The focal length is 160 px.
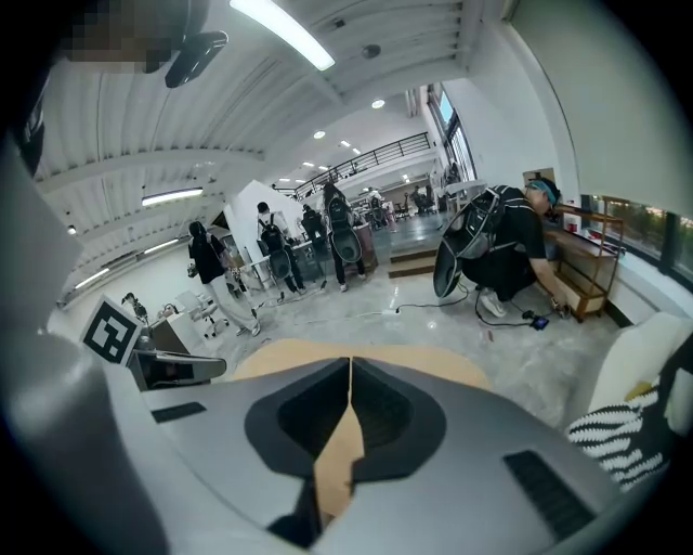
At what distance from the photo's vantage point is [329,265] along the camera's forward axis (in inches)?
126.47

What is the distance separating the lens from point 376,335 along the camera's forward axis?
125.9 centimetres

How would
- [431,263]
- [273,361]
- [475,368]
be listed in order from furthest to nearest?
1. [431,263]
2. [273,361]
3. [475,368]

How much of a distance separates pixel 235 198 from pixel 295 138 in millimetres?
2340

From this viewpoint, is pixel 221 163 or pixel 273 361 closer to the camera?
pixel 273 361

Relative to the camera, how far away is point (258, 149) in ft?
7.692

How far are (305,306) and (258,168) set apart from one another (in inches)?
120.31

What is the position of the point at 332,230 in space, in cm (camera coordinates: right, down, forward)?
(-21.6, -62.9, 207.1)

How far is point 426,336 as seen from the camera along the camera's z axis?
1065 mm

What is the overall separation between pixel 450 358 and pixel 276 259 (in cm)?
265.4

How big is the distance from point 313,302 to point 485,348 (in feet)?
6.485

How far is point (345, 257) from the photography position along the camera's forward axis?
2085 mm

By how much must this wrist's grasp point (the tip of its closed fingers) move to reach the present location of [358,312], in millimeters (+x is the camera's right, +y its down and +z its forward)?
(102, 292, 1541)

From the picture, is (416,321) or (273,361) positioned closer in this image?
(273,361)

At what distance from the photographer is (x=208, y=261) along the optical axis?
1.587 meters

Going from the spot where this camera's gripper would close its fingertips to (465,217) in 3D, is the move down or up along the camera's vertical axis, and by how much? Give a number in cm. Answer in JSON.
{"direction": "up", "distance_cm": 44.8}

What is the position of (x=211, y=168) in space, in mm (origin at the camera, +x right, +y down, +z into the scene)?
(-2485, -1989, 2096)

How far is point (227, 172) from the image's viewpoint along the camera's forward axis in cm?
251.7

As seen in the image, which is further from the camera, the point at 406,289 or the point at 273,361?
the point at 406,289

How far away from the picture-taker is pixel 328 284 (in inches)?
107.72

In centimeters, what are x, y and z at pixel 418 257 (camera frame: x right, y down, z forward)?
(96.0, -29.9, 218.0)

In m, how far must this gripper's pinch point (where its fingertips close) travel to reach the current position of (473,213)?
1.139

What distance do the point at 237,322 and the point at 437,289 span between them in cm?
233.0

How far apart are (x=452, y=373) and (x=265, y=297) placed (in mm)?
3561

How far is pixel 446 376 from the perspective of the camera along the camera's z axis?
358 millimetres

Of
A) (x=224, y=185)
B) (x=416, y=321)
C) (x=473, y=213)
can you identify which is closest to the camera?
(x=473, y=213)

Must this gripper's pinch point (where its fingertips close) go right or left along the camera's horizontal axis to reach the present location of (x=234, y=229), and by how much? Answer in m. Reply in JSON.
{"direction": "left", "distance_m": 3.142}
